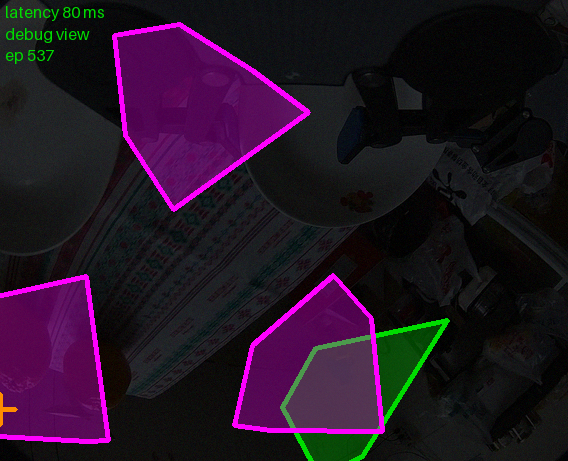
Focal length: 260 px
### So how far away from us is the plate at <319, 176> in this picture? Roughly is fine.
About 7 inches

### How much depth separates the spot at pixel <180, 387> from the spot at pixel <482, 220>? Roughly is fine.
About 7 inches

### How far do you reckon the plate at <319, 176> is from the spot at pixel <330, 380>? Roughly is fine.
About 70 inches

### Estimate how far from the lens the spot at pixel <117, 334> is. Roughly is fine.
About 8 inches

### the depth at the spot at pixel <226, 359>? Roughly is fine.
About 47 inches

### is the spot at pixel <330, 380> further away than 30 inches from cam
Yes

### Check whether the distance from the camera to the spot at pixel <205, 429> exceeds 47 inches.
No

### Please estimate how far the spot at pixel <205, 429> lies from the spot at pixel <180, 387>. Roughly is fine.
About 8 inches

